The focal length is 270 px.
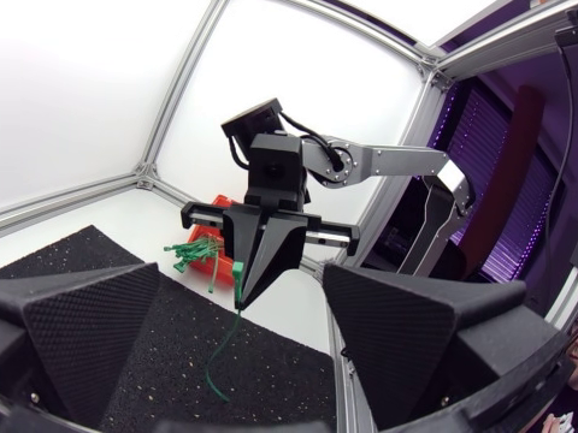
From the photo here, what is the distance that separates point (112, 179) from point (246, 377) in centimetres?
62.6

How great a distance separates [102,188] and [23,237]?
0.288 m

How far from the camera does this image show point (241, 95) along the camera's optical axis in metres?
0.754

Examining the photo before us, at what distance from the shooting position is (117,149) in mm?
632

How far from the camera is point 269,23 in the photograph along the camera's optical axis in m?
0.685

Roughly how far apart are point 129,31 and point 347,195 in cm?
74.3

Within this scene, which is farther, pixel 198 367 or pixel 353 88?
pixel 353 88

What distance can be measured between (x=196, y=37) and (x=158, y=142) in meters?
0.365

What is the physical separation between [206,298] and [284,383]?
0.219 meters

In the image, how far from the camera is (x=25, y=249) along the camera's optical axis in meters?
0.310

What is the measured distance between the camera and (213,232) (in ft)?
2.414

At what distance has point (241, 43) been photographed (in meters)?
0.705

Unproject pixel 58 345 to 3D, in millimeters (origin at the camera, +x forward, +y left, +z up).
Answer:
(34, 43, -27)

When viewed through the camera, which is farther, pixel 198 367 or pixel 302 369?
pixel 302 369

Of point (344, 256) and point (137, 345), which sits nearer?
point (137, 345)

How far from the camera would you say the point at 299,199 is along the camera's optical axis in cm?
24.9

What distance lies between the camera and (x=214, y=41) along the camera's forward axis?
70.3cm

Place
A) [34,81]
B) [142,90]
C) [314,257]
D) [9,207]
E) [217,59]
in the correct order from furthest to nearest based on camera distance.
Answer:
[314,257] → [217,59] → [142,90] → [9,207] → [34,81]

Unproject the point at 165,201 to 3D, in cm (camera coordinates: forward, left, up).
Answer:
(79.8, 38.7, 4.5)

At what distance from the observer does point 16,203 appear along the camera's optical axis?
0.328m

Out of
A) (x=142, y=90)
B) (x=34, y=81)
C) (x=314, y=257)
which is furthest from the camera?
(x=314, y=257)

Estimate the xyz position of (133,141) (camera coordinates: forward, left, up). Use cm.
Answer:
(69.2, 45.8, 22.2)

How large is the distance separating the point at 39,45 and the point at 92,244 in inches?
15.45
